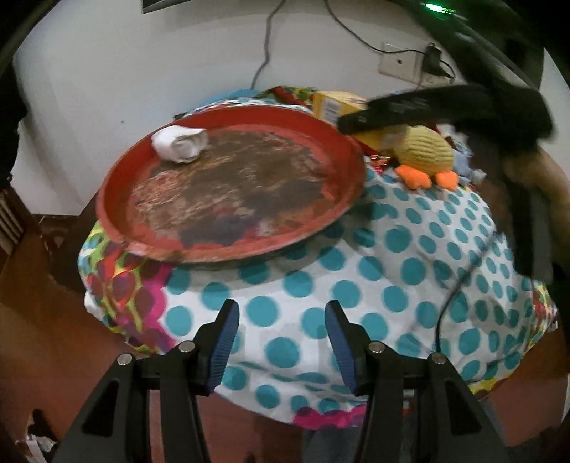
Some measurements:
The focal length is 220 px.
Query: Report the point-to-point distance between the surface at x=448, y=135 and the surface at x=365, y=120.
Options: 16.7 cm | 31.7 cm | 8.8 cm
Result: 31.7 cm
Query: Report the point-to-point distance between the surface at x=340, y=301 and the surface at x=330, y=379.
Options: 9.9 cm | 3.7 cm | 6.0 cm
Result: 6.0 cm
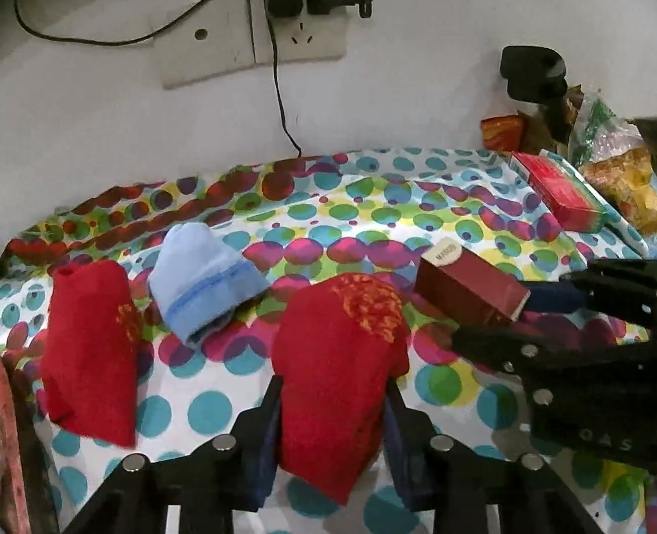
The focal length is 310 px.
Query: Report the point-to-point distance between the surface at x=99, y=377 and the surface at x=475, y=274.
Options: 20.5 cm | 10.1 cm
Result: 20.5 cm
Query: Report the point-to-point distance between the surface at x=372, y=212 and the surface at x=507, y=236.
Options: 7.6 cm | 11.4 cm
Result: 11.4 cm
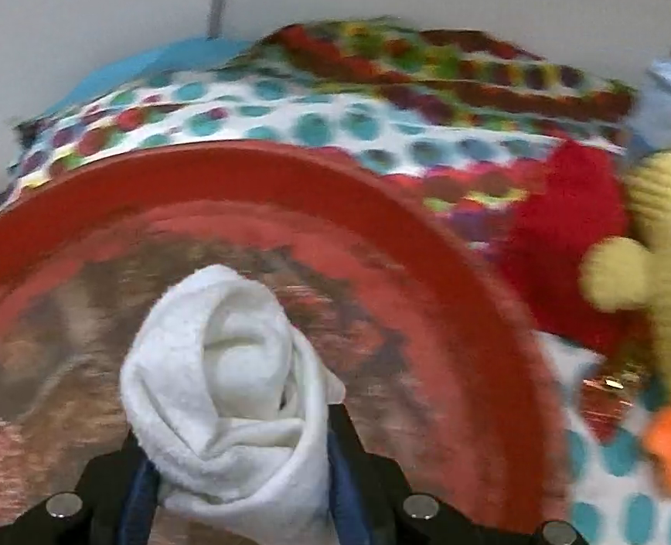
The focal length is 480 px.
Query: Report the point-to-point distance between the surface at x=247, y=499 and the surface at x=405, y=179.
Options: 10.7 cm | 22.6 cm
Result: 22.6 cm
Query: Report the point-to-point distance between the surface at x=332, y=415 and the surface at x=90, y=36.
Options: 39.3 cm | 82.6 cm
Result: 39.3 cm
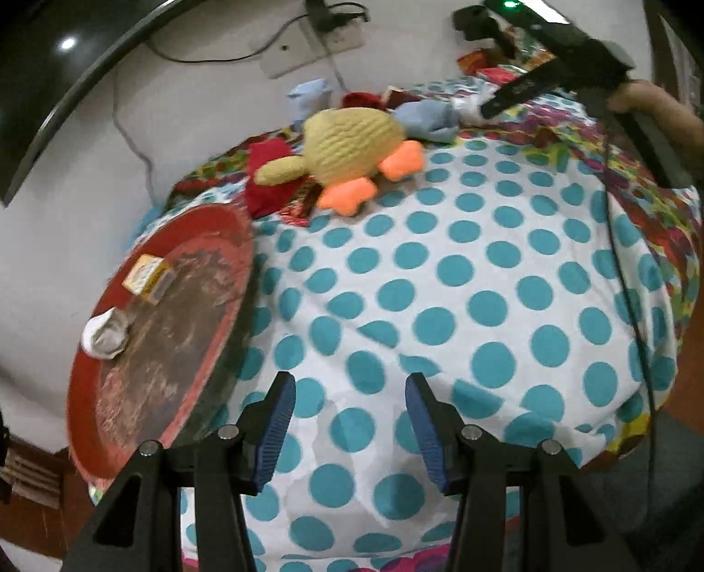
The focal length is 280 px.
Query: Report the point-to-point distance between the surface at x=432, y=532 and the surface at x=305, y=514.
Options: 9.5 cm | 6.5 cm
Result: 6.5 cm
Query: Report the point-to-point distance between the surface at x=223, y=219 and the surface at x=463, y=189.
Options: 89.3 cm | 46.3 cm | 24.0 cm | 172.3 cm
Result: 24.0 cm
